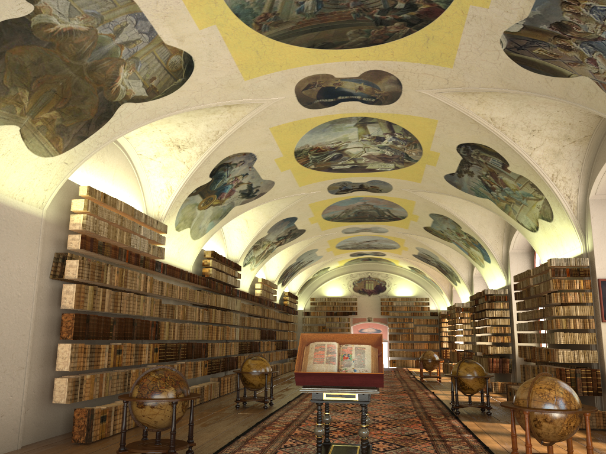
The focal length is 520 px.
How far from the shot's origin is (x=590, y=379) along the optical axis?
11.8 metres

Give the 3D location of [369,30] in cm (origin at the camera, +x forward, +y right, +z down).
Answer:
(965, 123, -381)

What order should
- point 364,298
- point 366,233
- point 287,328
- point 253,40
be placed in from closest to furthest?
point 253,40
point 366,233
point 287,328
point 364,298

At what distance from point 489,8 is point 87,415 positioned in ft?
31.8

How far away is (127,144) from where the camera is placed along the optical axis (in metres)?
12.9

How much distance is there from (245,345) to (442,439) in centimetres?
1311

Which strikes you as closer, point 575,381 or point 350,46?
point 350,46

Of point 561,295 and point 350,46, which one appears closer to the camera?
point 350,46

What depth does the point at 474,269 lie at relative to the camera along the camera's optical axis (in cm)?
2751

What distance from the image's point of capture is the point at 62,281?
10388 millimetres

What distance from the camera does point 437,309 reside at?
37.5 m

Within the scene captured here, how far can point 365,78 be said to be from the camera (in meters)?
11.5

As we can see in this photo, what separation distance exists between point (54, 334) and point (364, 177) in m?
11.6

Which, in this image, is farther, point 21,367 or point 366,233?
point 366,233

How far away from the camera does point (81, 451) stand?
874 centimetres

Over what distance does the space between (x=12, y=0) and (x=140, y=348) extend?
7.87 meters

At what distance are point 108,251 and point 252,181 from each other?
6447 mm

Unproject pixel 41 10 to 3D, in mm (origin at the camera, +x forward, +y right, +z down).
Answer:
(7224, -3597, -3131)

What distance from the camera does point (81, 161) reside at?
10087mm

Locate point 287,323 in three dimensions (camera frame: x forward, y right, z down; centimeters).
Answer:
(3280, -94, 536)

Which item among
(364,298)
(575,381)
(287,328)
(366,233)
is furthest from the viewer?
(364,298)

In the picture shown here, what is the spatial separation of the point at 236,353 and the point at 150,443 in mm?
12346

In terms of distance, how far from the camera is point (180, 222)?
15.2m
